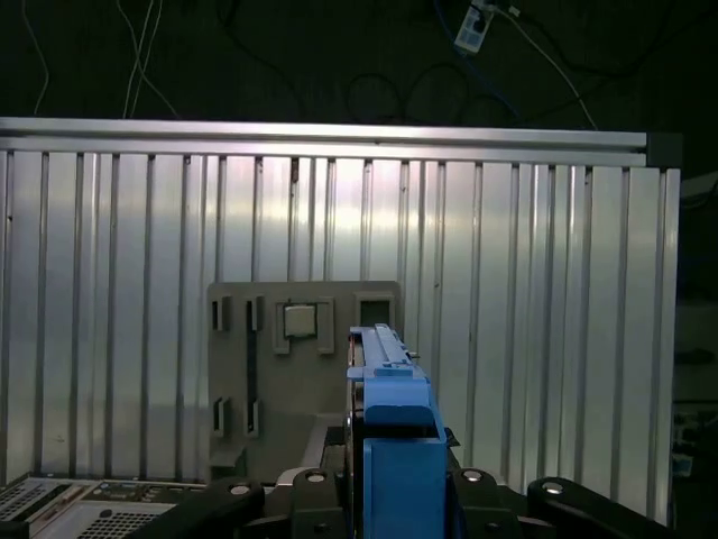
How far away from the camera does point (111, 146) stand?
48.7 centimetres

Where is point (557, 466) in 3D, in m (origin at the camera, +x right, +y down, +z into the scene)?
(0.217, 0.207, 0.479)

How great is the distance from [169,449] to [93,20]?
1422 mm

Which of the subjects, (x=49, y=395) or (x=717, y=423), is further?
(x=717, y=423)

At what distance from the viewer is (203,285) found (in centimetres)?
48.6

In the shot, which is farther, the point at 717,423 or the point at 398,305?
the point at 717,423

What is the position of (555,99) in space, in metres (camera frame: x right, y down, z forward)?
(0.591, -0.526, 1.312)

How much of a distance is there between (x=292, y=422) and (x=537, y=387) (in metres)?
0.268

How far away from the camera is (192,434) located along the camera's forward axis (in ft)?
1.600

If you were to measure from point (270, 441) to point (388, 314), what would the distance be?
191mm

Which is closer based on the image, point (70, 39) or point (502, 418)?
point (502, 418)

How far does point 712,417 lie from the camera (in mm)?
1285

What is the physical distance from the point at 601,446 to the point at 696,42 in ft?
4.691

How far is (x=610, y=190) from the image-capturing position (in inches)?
18.84

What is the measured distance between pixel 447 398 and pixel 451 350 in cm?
5.1

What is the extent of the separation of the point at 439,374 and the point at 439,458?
0.382 m

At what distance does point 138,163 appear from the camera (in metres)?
0.488

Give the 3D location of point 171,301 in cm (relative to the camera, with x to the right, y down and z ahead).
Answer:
(-20.5, 2.8, 48.8)

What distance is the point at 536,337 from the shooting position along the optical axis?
48.0 cm

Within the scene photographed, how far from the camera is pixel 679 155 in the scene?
472 mm

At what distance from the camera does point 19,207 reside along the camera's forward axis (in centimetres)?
49.0
